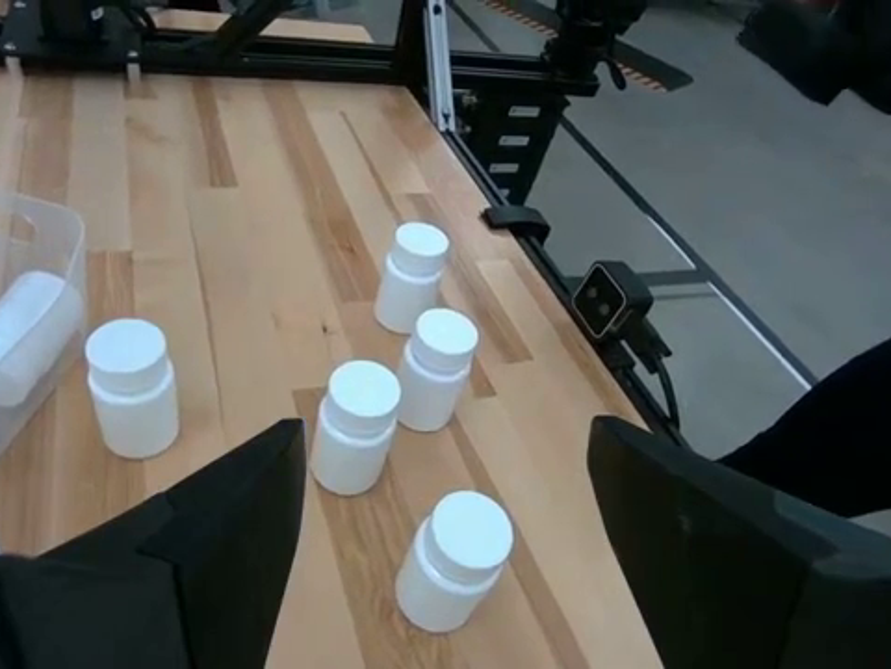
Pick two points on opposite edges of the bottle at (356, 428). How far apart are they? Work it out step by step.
Actual span ~ 3.7 cm
Edge pixels: (319, 422), (392, 434)
Apparent span = sqrt((392 - 319)**2 + (434 - 422)**2) = 74 px
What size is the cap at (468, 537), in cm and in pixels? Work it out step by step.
Actual span ~ 3.7 cm
Edge pixels: (449, 576), (488, 498)
Apparent span = sqrt((488 - 449)**2 + (576 - 498)**2) = 87 px
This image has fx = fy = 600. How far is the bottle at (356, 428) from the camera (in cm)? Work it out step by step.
Distance = focal length * actual span / apparent span = 600 * 3.7 / 74 = 30.0 cm
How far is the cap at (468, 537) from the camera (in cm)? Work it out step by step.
Distance = focal length * actual span / apparent span = 600 * 3.7 / 87 = 25.5 cm
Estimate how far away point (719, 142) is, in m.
3.136
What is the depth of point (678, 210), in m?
2.508
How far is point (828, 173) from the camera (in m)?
3.143
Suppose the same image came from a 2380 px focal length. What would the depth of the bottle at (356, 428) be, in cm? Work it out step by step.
Distance = focal length * actual span / apparent span = 2380 * 3.7 / 74 = 119.0 cm
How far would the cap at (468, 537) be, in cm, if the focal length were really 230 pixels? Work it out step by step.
Distance = focal length * actual span / apparent span = 230 * 3.7 / 87 = 9.8 cm
